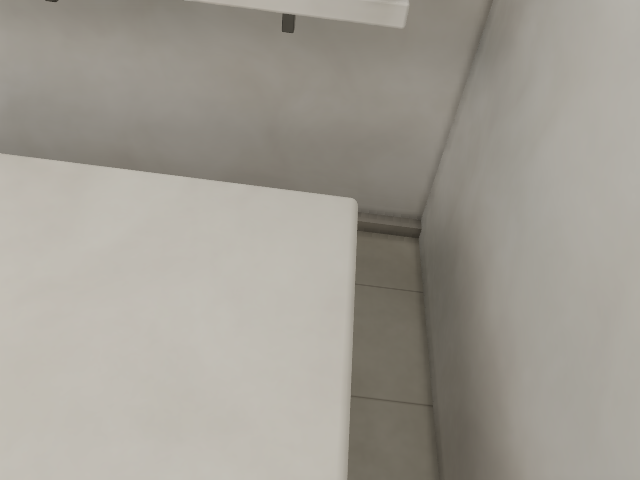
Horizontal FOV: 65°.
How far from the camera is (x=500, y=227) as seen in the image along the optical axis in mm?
1302

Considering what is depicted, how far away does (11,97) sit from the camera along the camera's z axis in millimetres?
2015

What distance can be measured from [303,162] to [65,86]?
978 millimetres

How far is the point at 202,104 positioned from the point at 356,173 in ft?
2.26

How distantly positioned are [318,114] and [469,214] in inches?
28.87

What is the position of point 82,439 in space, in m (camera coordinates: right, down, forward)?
(-0.358, 0.300, 0.755)

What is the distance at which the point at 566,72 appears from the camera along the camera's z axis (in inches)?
40.98

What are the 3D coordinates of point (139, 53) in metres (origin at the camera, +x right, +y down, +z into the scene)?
(-0.662, -0.684, 1.839)

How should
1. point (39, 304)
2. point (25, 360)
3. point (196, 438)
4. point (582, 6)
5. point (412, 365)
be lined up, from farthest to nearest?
point (412, 365) > point (582, 6) > point (39, 304) > point (25, 360) > point (196, 438)

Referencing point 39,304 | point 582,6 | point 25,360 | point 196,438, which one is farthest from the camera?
point 582,6

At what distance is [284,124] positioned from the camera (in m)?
2.00

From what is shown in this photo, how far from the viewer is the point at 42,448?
2.430 ft

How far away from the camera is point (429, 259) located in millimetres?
2040

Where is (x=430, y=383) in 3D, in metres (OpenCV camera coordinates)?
(0.393, 0.510, 1.782)

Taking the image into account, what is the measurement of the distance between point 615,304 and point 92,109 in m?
1.96

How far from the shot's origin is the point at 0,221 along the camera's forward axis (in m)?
1.05

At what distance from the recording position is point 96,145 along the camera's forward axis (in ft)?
7.05

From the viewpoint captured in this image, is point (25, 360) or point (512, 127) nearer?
point (25, 360)

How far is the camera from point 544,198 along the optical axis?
106.9 cm

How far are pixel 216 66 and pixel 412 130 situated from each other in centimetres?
78.5

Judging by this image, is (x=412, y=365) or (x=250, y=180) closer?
(x=412, y=365)

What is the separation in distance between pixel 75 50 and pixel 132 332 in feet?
4.62

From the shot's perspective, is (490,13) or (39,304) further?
(490,13)
